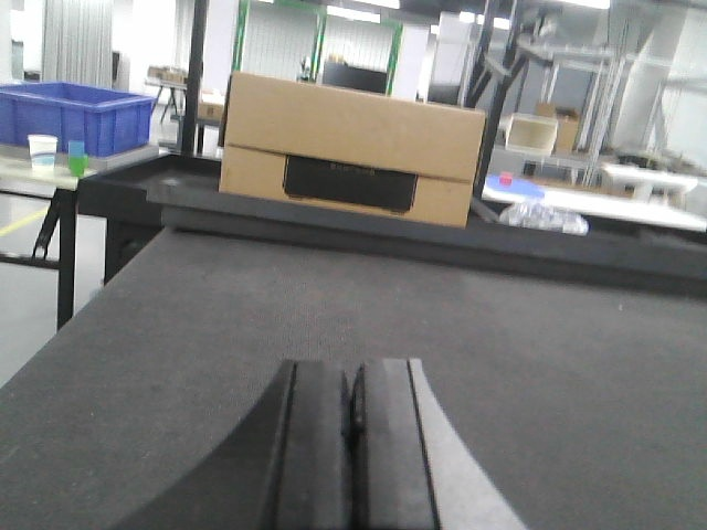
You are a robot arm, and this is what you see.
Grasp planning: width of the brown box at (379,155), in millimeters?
about 214 mm
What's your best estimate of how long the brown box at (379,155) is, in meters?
about 0.461 m
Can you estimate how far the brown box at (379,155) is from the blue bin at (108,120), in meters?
about 0.963 m
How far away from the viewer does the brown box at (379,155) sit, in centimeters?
about 99.5 cm
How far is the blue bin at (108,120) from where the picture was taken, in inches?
about 62.0 in
